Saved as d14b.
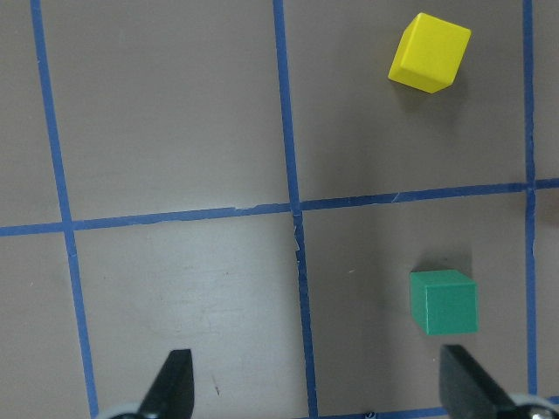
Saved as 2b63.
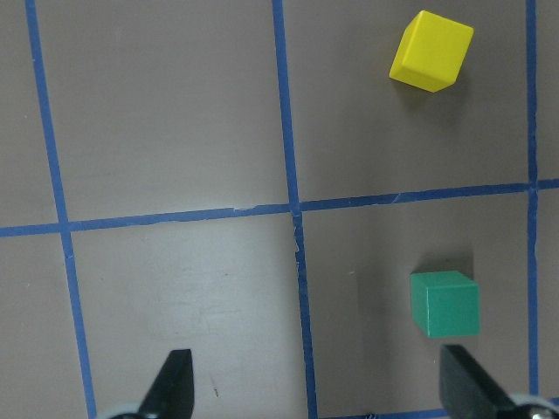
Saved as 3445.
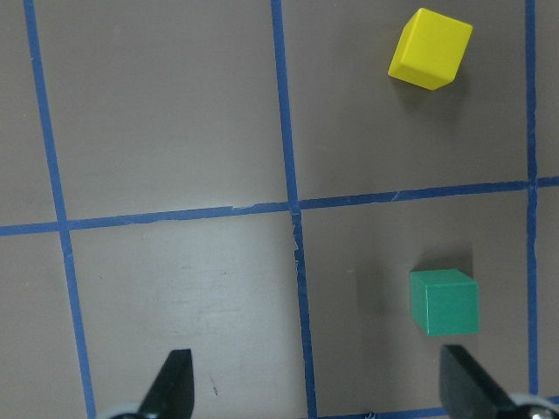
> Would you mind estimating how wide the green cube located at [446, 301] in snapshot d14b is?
Around 0.063 meters.
